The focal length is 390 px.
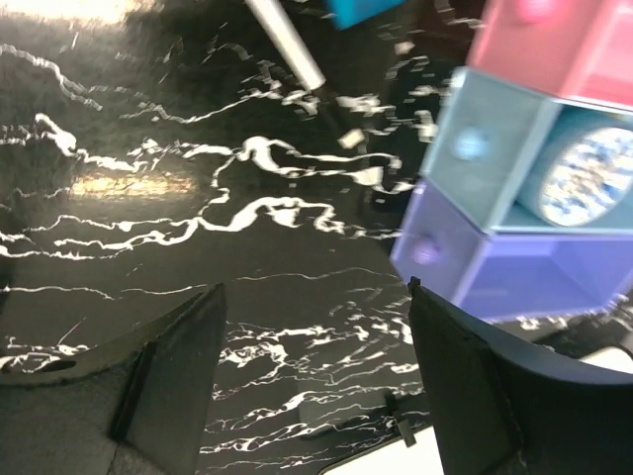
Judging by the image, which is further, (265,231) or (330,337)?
(330,337)

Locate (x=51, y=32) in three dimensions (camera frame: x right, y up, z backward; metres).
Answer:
(-0.119, 0.093, -0.170)

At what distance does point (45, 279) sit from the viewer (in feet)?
0.777

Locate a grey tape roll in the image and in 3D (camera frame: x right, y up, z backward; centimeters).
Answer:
(584, 178), at (14.6, 3.5, -21.2)

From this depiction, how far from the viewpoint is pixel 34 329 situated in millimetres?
254

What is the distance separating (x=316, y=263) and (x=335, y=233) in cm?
2.9

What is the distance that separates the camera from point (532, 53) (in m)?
0.192

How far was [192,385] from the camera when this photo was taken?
10.9 cm

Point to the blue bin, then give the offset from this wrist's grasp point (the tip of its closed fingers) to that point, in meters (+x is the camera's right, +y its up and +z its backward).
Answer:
(495, 147), offset (0.096, 0.070, -0.059)

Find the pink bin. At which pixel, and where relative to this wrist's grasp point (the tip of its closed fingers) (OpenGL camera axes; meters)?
(554,45), offset (0.112, 0.112, -0.031)

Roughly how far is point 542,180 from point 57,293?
29.7 cm

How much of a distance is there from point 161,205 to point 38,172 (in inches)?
2.47

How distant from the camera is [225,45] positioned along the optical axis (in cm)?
19.2

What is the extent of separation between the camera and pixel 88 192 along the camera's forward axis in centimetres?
21.4

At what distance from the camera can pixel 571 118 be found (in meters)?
0.204

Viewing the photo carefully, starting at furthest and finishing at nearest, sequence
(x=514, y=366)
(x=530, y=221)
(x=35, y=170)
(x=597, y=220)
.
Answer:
(x=597, y=220) > (x=530, y=221) > (x=35, y=170) > (x=514, y=366)

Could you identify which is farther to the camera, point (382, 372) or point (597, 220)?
point (382, 372)

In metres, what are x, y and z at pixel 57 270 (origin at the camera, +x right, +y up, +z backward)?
(-0.161, -0.018, -0.236)

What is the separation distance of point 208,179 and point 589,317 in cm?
47.0

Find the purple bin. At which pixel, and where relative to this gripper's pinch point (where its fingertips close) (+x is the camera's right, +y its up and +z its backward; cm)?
(495, 267), offset (14.9, -0.2, -17.6)

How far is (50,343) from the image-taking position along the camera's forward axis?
265mm
